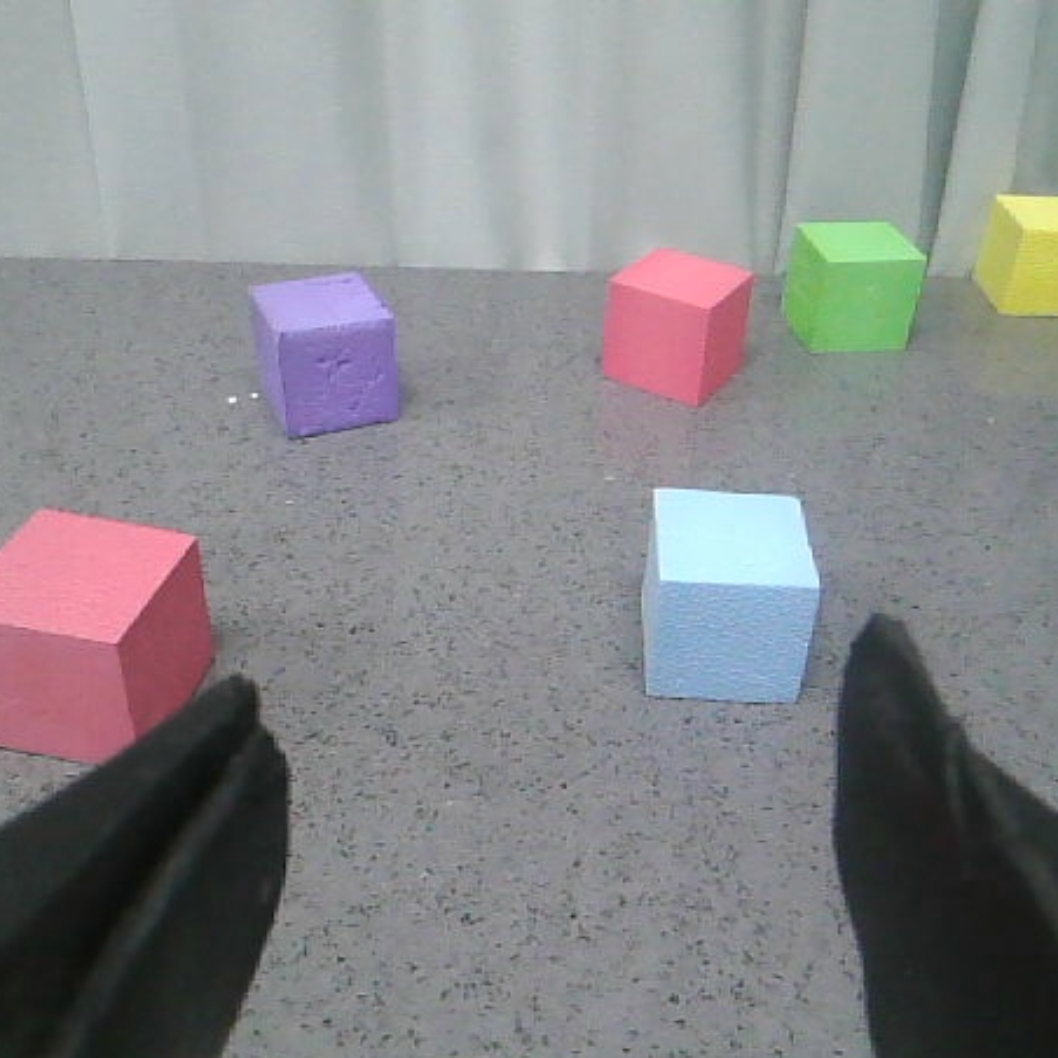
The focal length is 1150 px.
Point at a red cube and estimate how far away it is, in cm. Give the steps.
Position in the image: (78, 630)
Endpoints: (56, 754), (97, 517)
Apparent size = sqrt((97 - 56)**2 + (754 - 517)**2) = 241 px
True size ~ 8.3 cm
Distance = focal length * true size / apparent size = 1150 * 8.3 / 241 = 39.6 cm
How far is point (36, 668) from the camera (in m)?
0.378
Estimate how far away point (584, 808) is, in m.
0.399
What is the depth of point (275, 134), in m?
0.719
